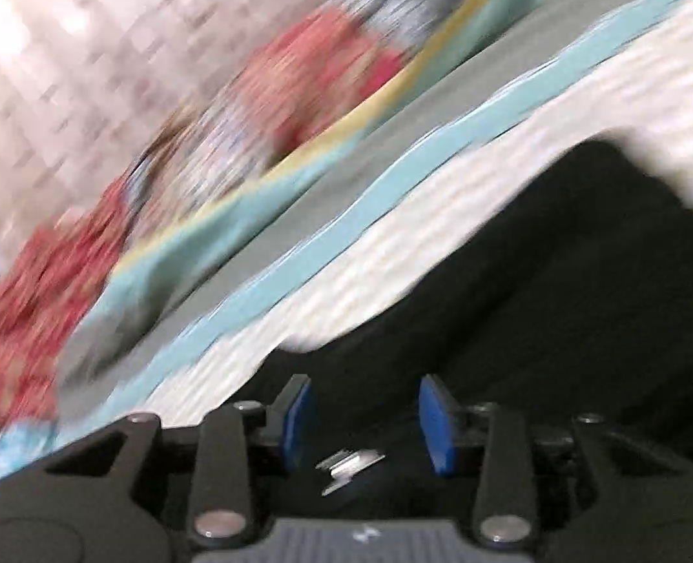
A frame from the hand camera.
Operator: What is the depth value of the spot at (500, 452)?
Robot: Roughly 7.5 centimeters.
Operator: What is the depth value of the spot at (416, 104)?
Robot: Roughly 54.8 centimeters.
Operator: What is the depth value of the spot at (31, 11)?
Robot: Roughly 106.6 centimeters.
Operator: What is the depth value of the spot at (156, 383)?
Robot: Roughly 56.9 centimeters.
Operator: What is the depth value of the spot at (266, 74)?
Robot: Roughly 70.1 centimeters.
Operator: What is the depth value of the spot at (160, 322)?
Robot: Roughly 74.3 centimeters.
